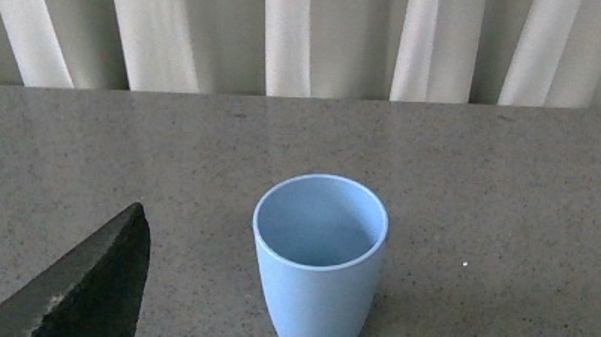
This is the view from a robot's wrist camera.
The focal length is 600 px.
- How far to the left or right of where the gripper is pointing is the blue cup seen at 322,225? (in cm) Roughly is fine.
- Probably 2 cm to the left.
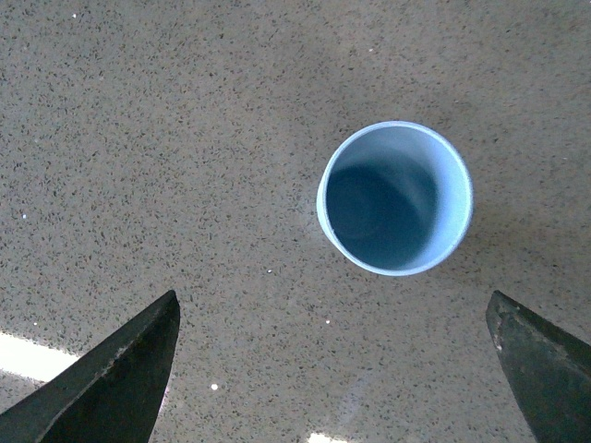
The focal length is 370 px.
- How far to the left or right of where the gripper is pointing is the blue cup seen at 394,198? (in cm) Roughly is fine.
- Probably 6 cm to the right.
